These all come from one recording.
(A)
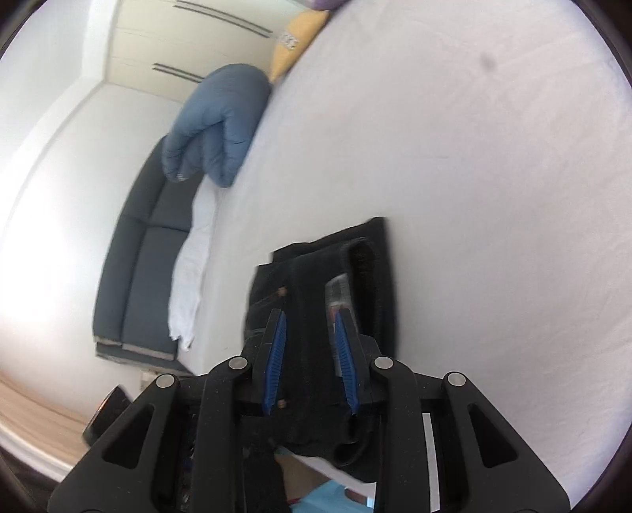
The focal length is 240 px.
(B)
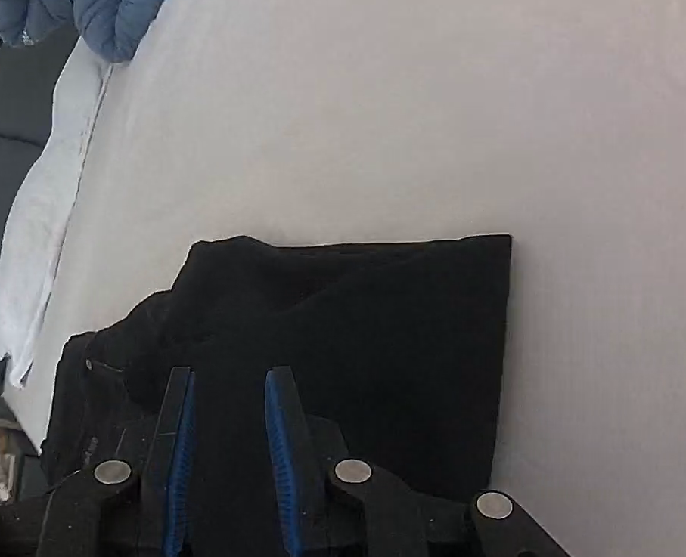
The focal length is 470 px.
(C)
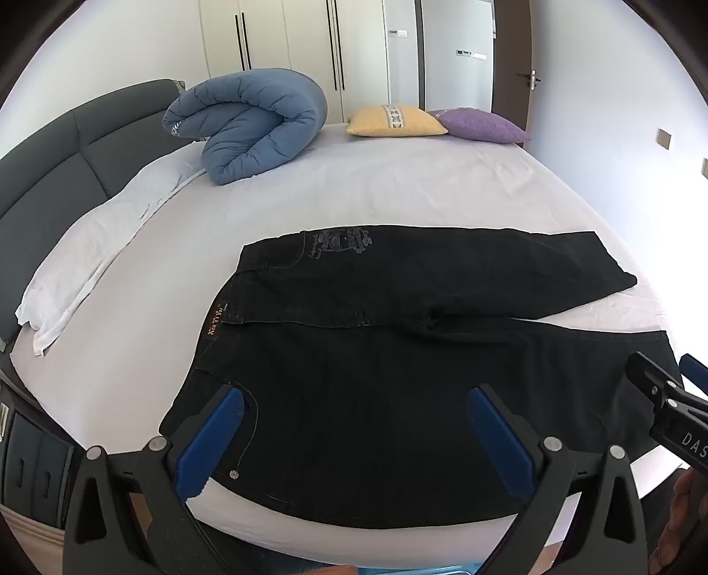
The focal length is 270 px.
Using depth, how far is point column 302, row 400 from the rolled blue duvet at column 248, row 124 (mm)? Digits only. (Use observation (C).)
923
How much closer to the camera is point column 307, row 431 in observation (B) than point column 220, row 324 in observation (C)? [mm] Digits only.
234
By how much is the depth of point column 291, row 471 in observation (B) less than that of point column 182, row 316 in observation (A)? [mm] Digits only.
904
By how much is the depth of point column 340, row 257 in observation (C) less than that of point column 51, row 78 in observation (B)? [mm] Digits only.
804
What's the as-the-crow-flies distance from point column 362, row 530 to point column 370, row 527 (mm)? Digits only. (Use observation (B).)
2
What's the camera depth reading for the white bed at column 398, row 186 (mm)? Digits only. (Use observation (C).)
587
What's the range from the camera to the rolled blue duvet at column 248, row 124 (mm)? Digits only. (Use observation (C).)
738
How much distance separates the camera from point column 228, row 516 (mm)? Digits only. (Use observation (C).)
176
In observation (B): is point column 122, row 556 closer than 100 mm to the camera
yes
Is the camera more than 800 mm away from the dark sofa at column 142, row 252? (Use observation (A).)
yes
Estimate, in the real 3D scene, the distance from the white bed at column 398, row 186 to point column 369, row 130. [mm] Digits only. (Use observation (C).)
505
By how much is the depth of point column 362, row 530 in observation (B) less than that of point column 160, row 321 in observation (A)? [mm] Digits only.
1120
